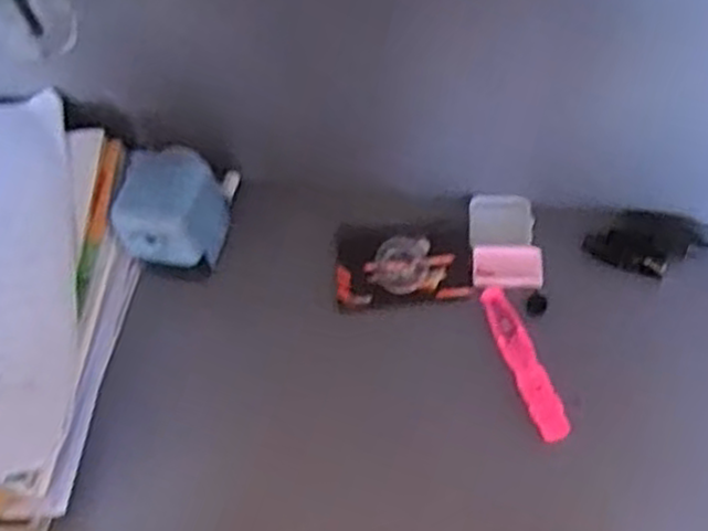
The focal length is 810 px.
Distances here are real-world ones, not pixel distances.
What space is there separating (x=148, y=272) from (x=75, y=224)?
0.071m

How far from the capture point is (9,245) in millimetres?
602

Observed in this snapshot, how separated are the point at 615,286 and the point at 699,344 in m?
0.082

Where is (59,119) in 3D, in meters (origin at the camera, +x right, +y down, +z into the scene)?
(-0.212, -0.104, 0.664)

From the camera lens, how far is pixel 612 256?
627 mm

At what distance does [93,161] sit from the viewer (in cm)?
64.5

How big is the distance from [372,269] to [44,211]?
9.16 inches

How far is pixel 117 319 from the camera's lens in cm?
64.5

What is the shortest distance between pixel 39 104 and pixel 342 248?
0.809ft

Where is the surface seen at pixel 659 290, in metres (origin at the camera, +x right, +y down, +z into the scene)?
(0.244, 0.019, 0.615)

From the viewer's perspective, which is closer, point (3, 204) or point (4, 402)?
point (4, 402)

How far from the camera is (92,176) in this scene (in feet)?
2.098

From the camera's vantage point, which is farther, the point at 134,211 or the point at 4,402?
the point at 134,211

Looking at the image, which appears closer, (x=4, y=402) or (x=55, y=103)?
(x=4, y=402)

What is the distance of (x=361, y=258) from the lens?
658mm

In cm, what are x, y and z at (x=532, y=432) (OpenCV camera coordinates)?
(12.8, 12.0, 55.8)

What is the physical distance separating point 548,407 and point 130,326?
12.69 inches

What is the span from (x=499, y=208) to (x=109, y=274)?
0.303 m

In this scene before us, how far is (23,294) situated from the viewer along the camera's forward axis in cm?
57.8

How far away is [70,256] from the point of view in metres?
0.604

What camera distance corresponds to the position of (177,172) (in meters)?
0.629
